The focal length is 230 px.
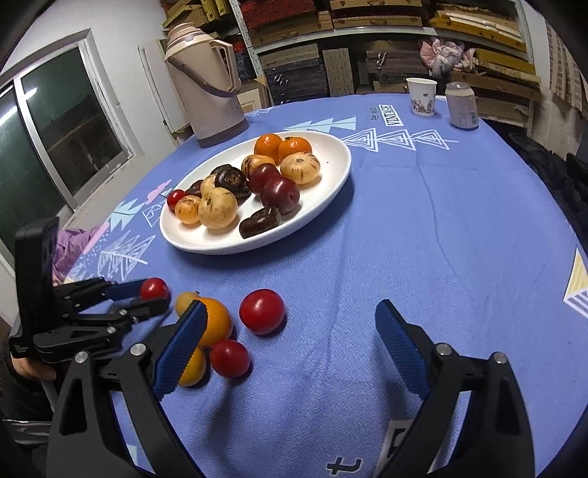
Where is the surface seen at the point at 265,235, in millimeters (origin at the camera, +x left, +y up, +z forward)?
(20, 6, 182)

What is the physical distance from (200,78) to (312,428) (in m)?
0.641

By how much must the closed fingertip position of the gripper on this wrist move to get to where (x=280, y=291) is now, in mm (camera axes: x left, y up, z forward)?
(10, -4, 54)

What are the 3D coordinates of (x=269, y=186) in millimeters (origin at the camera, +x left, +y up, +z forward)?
(20, 55, 218)

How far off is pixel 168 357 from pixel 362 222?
19.6cm

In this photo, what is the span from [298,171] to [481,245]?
0.207 meters

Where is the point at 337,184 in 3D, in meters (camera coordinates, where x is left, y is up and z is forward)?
(-0.044, 0.053, 0.202)

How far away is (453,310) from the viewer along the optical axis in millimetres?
126

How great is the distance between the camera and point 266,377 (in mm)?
134

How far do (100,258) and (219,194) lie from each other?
0.312 m

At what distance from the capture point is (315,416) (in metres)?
0.107

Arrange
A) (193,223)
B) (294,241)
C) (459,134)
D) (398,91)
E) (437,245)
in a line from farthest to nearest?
1. (398,91)
2. (459,134)
3. (193,223)
4. (294,241)
5. (437,245)

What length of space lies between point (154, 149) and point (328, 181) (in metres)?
1.556

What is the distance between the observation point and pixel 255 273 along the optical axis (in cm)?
20.3

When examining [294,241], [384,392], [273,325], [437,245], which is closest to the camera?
[384,392]

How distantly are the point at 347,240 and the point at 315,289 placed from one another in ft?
0.187

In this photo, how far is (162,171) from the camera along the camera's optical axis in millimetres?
527

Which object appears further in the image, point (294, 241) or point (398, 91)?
point (398, 91)

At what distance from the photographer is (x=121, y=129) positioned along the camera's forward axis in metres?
1.065

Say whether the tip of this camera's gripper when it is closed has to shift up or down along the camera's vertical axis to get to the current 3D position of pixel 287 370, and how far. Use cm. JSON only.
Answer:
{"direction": "down", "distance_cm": 5.0}

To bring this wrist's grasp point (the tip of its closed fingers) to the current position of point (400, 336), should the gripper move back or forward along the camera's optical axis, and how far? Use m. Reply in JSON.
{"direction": "back", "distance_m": 0.047}

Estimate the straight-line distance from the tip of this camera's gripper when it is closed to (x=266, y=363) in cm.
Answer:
5.3

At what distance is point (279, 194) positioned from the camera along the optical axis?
0.708 feet

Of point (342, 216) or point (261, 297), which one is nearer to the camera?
point (261, 297)

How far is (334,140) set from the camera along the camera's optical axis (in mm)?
280

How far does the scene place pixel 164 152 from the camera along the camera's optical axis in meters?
1.371

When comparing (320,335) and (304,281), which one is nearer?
(320,335)
